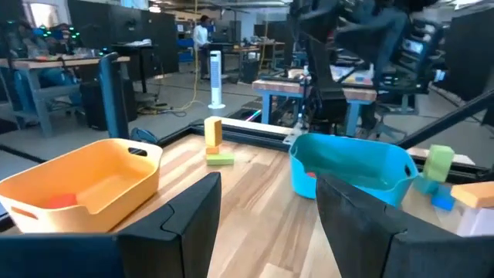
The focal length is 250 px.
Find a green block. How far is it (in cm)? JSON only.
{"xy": [441, 153], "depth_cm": 44.8}
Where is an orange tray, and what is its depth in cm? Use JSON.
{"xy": [109, 177], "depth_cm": 48.5}
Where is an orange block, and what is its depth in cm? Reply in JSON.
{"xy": [474, 194], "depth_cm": 28.9}
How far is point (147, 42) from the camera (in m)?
3.751
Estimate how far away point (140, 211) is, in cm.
40.8
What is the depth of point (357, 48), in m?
0.290
